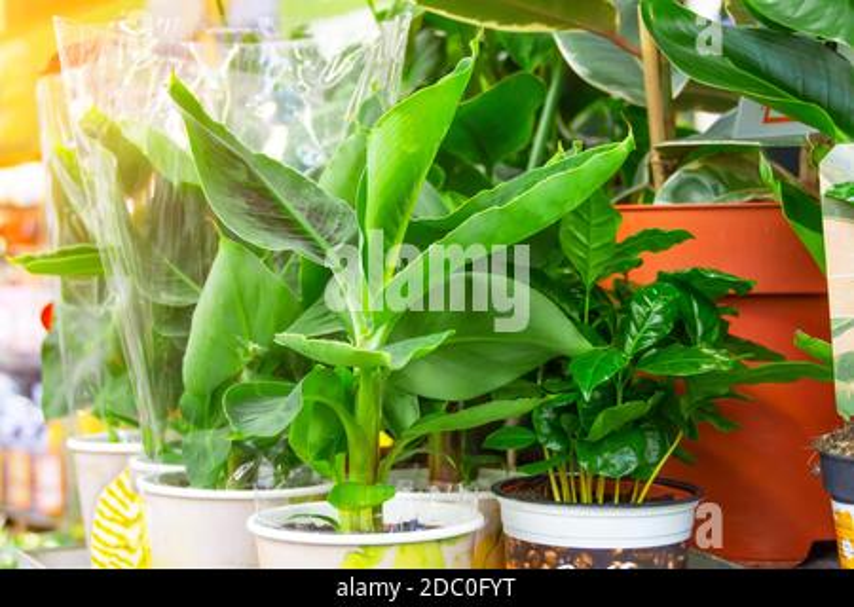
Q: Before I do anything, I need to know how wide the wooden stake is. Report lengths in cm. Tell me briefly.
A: Maybe 1.6 centimetres.
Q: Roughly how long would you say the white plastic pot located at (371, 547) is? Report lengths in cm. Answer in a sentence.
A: That's around 12.5 centimetres.
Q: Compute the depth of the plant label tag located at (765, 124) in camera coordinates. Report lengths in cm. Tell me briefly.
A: Roughly 116.2 centimetres from the viewpoint.
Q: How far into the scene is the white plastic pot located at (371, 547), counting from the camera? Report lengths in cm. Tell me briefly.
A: Roughly 96.3 centimetres.
